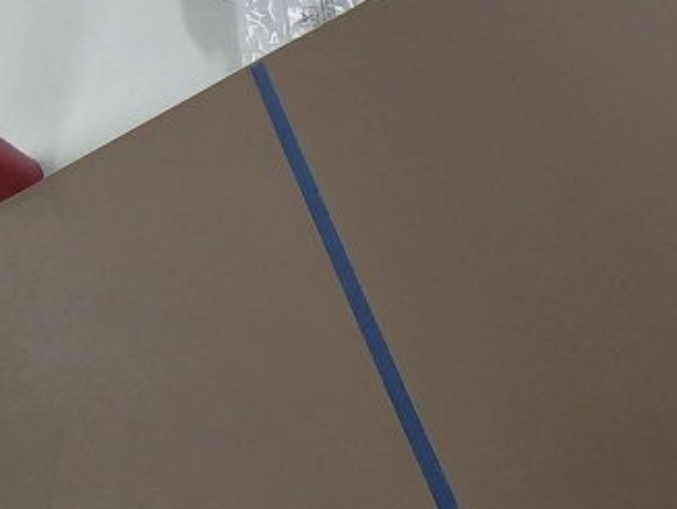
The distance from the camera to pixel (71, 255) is six hundred thirty-one millimetres.
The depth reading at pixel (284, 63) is six hundred twenty-nine millimetres.
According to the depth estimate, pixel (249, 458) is five hundred thirty-eight millimetres from the camera.
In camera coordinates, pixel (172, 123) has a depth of six hundred forty-three millimetres.
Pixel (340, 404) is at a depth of five hundred thirty millimetres.
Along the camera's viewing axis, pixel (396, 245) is five hundred fifty-three millimetres out.
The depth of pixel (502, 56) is five hundred seventy-three millimetres.
